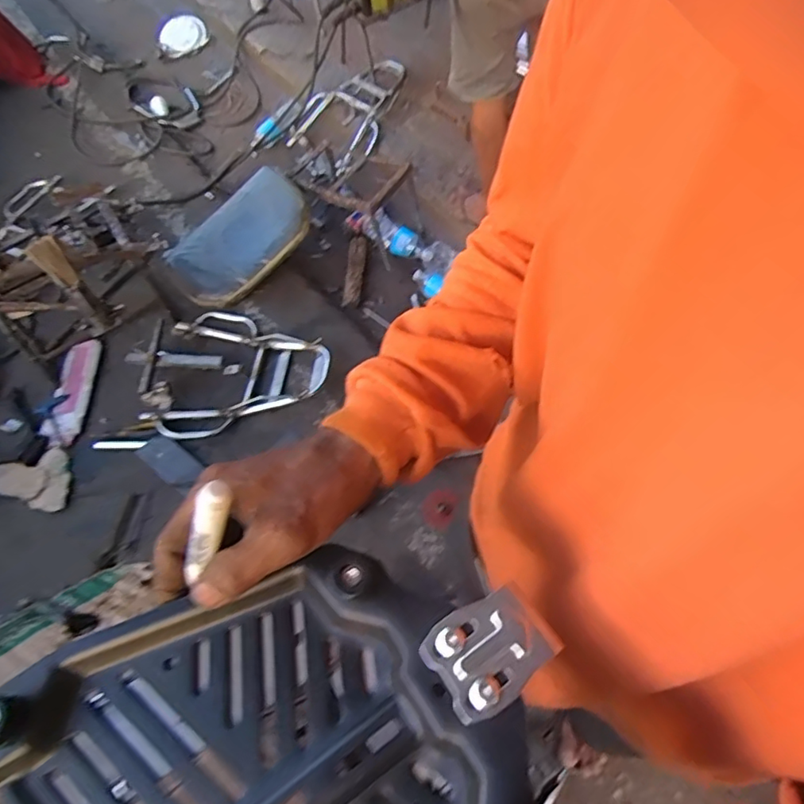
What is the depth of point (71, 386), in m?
1.583
